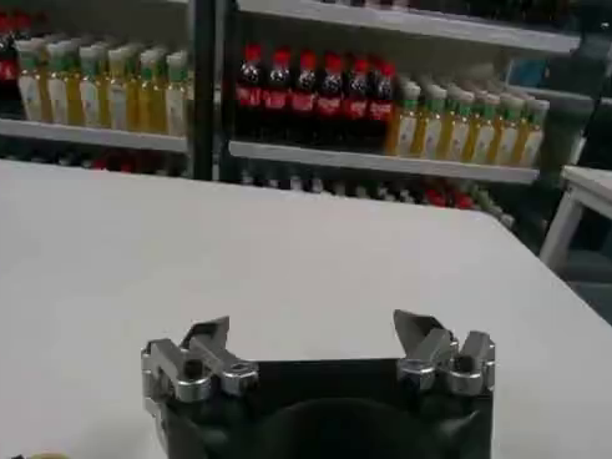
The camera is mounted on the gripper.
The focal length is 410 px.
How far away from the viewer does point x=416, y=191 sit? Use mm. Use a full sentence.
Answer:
The depth of point x=416, y=191 is 1363 mm.
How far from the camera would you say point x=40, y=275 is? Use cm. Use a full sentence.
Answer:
From the lens, point x=40, y=275 is about 37.2 cm away.
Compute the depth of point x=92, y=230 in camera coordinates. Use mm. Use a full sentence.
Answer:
The depth of point x=92, y=230 is 462 mm.
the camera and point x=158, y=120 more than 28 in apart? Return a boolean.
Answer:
True
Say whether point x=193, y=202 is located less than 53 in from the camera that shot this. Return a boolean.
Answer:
True
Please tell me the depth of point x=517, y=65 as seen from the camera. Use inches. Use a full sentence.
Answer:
The camera sees point x=517, y=65 at a depth of 55.2 in.
